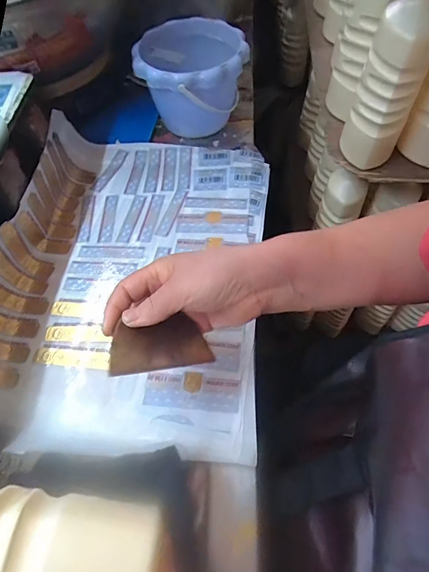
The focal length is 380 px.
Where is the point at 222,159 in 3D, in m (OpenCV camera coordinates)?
(0.012, -0.187, 0.557)

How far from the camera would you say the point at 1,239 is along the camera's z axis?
0.422 metres

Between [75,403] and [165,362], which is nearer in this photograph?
[165,362]

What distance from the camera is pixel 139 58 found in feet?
1.646

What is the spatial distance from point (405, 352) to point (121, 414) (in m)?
0.266

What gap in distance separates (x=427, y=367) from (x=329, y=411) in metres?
0.159

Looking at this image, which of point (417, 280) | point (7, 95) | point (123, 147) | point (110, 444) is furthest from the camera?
point (123, 147)

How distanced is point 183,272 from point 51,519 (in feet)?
0.581

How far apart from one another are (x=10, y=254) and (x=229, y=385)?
11.46 inches

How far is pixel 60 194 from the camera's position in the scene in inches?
20.49

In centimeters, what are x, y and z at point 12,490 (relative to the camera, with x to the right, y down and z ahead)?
(-11.8, 11.9, 22.0)

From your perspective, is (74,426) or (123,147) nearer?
(74,426)

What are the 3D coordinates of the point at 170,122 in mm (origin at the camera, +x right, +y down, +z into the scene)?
(-68, -251, 579)

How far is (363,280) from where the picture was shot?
1.056ft

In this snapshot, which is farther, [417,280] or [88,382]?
[88,382]

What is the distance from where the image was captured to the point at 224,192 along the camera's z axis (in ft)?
1.723

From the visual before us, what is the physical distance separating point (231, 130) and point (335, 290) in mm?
386

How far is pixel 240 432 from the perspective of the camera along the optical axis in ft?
1.193

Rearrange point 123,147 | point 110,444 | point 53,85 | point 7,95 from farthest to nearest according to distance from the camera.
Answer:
point 123,147 > point 53,85 > point 7,95 > point 110,444

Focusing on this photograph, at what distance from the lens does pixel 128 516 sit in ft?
0.693

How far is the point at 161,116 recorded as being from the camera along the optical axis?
57.4cm

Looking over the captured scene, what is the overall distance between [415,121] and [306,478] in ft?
1.527

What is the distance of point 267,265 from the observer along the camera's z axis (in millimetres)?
294
